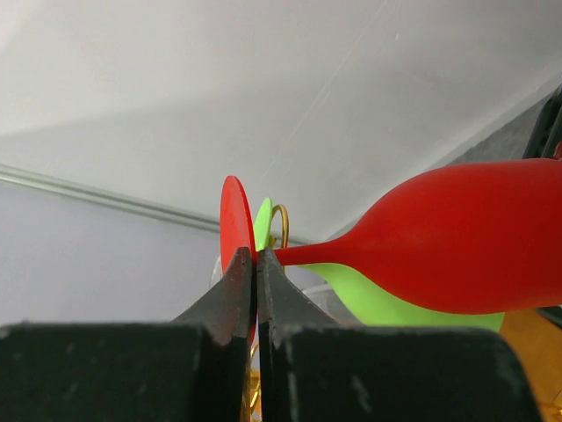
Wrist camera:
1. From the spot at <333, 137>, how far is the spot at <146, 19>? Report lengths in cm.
33.0 cm
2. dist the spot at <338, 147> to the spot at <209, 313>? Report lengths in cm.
60.1 cm
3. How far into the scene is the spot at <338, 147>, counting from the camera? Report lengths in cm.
65.8 cm
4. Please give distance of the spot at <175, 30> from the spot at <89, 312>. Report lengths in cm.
58.4 cm
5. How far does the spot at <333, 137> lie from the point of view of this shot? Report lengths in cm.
63.7 cm
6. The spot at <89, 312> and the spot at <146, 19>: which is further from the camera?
the spot at <89, 312>
